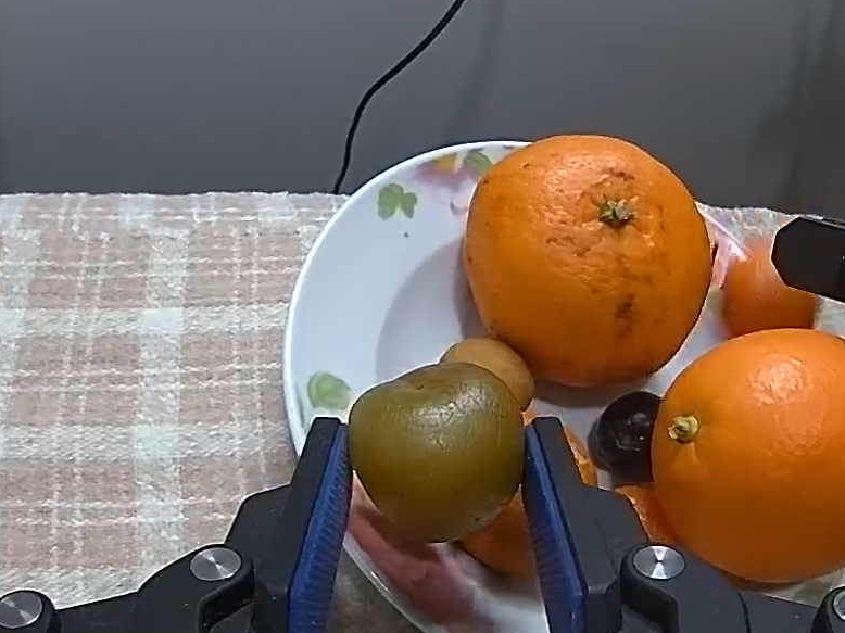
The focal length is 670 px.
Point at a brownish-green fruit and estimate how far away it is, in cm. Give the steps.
Location: (434, 438)
Edge pixels: (362, 485), (520, 418)
Size in pixels = sqrt((520 - 362)**2 + (485 - 418)**2) = 172 px
True size ~ 3.0 cm
Distance = focal length * true size / size in pixels = 670 * 3.0 / 172 = 11.7 cm
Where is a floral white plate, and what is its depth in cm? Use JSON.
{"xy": [380, 295], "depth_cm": 18.1}
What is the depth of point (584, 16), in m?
0.369
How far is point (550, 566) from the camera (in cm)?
8.6
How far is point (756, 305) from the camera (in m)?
0.180
